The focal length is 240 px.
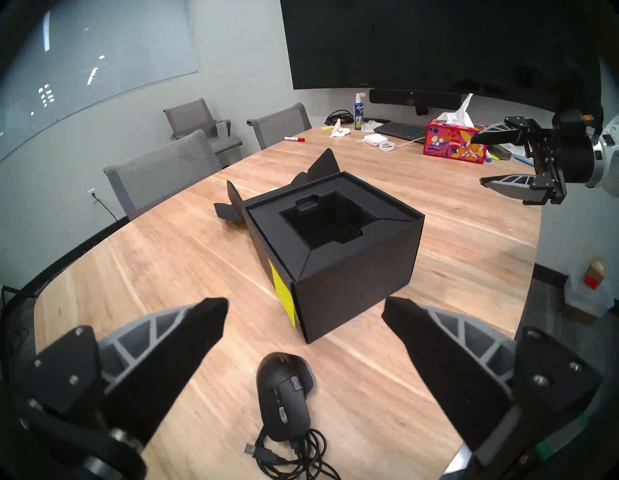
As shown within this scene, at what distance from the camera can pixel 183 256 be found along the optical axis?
57.7 cm

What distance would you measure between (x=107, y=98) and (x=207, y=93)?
1.005 metres

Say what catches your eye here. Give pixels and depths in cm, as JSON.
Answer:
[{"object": "box", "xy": [334, 248], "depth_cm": 31.8}, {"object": "mouse", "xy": [284, 395], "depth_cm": 27.0}, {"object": "wooden table", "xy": [140, 268], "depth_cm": 56.0}]

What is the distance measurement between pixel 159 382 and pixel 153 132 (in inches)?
109.15

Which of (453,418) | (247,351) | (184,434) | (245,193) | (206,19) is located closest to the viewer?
(453,418)

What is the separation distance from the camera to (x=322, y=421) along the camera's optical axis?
0.279m

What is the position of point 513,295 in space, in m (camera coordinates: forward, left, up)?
(0.374, -0.376, -0.104)

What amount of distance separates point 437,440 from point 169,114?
2.789 m

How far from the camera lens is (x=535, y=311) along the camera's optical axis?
3.429ft

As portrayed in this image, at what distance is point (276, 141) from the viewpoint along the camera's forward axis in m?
1.290

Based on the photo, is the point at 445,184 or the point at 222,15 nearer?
the point at 445,184

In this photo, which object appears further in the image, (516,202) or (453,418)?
(516,202)

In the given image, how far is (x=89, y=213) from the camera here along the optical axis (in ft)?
6.323

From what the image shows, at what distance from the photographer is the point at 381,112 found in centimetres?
135.8

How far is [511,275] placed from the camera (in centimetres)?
40.9

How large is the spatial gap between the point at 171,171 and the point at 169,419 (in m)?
0.916

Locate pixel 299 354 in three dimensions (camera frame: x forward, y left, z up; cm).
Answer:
(35.4, 1.3, -18.0)

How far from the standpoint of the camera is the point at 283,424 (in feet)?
0.826
